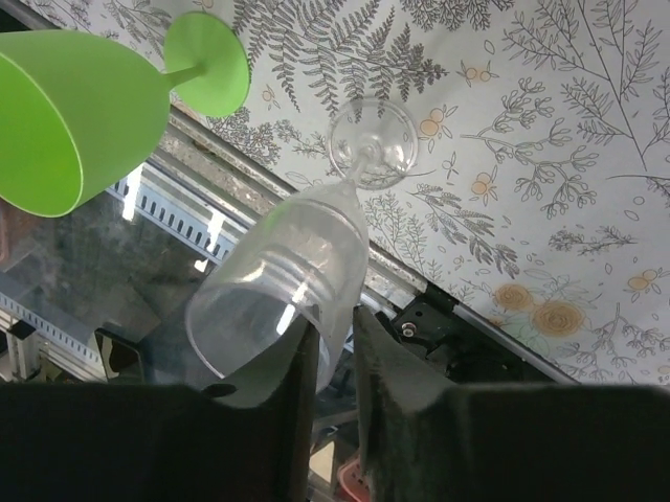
I'm trying to figure out if pixel (443, 176) or pixel (90, 299) is closer to the camera. Which?
A. pixel (90, 299)
B. pixel (443, 176)
=> B
Out of pixel (486, 336) and pixel (120, 274), which one is the farther away?
A. pixel (486, 336)
B. pixel (120, 274)
=> B
So how far away from us is pixel (244, 70) in this picture?
A. 31 cm
B. 65 cm
=> A
Check whether the distance from the camera to pixel (266, 132) exceeds 20 cm.
A. No
B. Yes
=> B
Measure the straight-line distance from pixel (266, 132) to pixel (90, 299).
A. 19 cm
B. 40 cm
C. 4 cm
D. 9 cm
=> B
